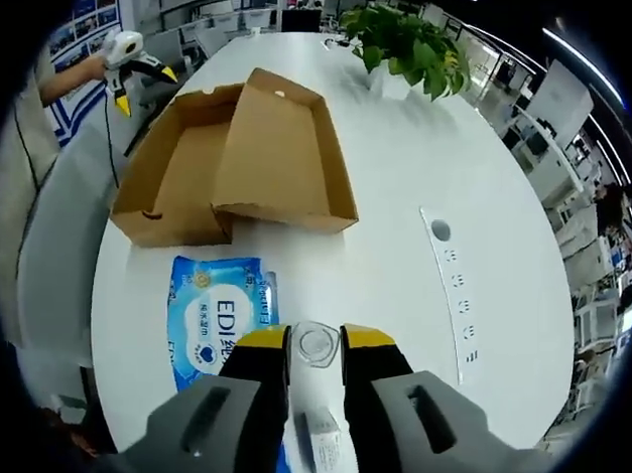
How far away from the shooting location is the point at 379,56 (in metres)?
0.329

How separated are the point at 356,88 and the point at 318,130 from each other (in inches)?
12.39

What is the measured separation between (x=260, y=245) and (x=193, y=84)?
674 millimetres

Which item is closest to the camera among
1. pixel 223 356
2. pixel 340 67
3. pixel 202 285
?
pixel 223 356

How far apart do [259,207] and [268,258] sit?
85 mm

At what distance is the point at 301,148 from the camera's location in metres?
0.303

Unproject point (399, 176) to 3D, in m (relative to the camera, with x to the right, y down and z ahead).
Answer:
(0.148, -0.106, 0.344)

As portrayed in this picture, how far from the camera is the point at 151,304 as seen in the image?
8.34 inches

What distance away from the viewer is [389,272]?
265mm

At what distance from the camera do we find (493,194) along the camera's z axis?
36.6 centimetres

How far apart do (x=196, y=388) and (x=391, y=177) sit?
371 millimetres

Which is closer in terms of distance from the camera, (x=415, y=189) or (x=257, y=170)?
(x=257, y=170)

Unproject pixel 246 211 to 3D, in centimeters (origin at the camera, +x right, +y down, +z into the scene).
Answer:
(-6.8, -2.4, 19.9)

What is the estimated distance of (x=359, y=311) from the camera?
0.786ft

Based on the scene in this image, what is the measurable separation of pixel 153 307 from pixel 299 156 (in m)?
0.297

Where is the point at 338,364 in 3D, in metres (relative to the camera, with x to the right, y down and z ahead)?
(0.025, 0.146, 0.209)

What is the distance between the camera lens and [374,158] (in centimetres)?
35.9

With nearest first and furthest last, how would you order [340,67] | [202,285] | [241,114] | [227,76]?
[202,285]
[241,114]
[227,76]
[340,67]

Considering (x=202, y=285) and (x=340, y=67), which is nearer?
(x=202, y=285)

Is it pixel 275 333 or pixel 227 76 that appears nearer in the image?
pixel 275 333

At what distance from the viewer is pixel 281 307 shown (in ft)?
0.768

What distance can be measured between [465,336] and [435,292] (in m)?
0.089

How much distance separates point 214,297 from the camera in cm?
19.4
